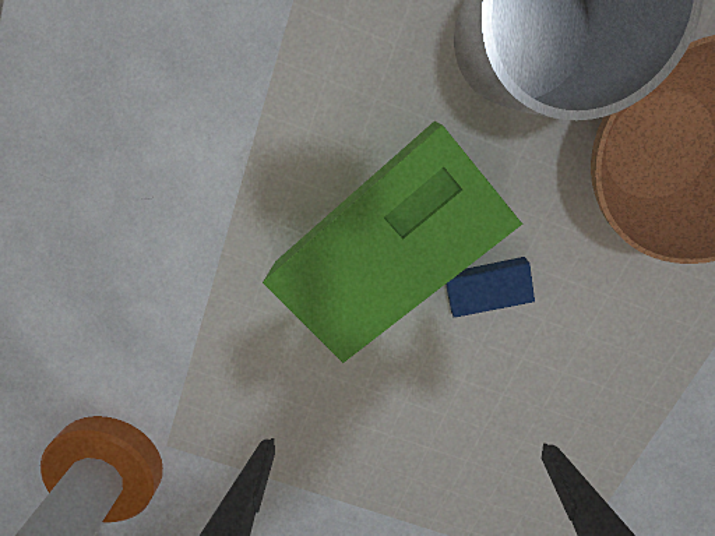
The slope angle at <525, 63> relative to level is 0°.
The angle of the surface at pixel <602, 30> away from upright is 3°.
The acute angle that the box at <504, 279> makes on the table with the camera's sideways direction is 13°.
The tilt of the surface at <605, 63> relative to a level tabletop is 88°.
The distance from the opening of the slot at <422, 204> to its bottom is 0.007 meters.
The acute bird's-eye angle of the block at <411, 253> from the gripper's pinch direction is 41°.
